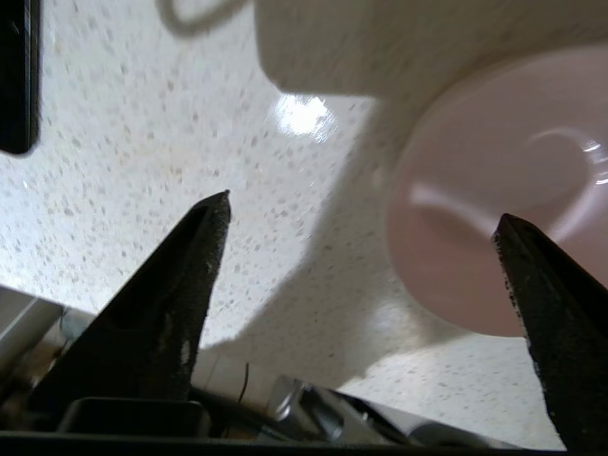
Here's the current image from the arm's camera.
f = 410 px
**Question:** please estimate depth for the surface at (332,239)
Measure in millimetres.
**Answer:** about 220 millimetres

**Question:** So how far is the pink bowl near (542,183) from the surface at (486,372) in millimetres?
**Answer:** about 141 millimetres

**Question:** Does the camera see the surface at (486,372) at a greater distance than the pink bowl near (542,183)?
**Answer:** yes

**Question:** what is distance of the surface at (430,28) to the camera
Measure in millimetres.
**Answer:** about 165 millimetres

